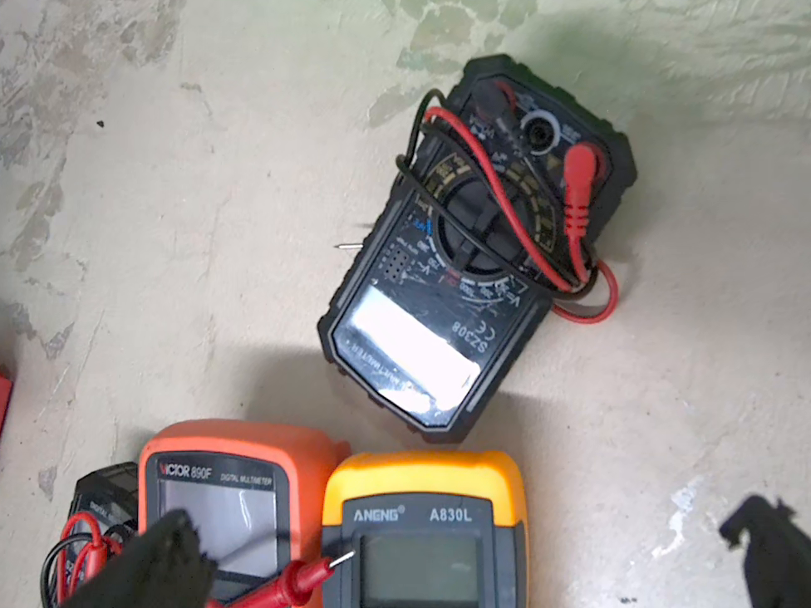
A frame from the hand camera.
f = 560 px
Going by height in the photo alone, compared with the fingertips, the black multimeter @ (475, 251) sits higher.
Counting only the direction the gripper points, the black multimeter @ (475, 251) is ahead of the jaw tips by 10 cm.
